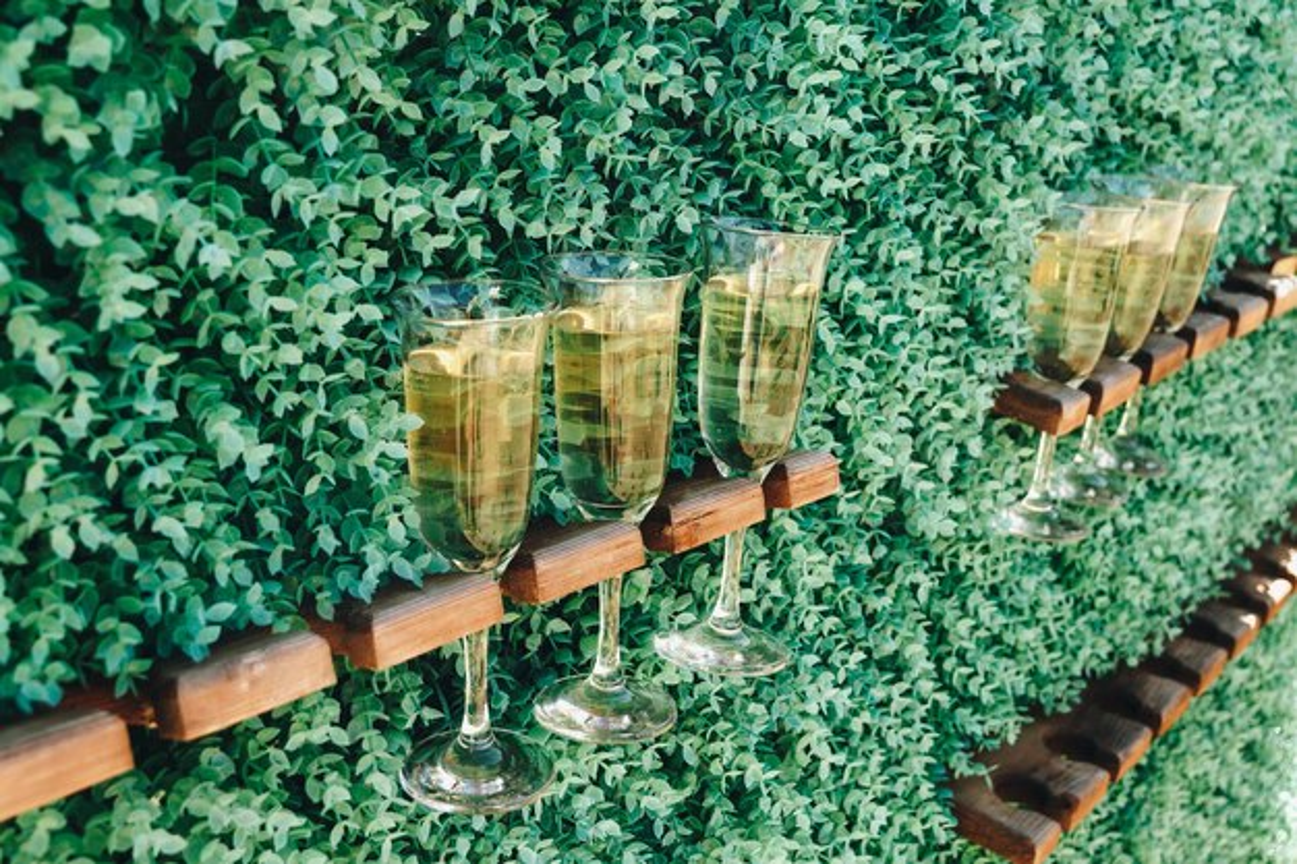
the glass stem at column 477, row 693 width (real):
0.3 inches
the glass rim at column 487, row 284 length:
2.3 inches
d(the glass rim at column 487, row 284, the wooden block at column 239, row 682):
6.8 inches
real length of the wooden block at column 239, row 682:
2.4 inches
the champagne flute at column 475, row 502 real-world length:
7.6 inches
farthest of the glass base at column 477, row 773 and the wooden block at column 239, row 682:
the glass base
the glass rim at column 487, row 284 camera depth:
26.7 inches
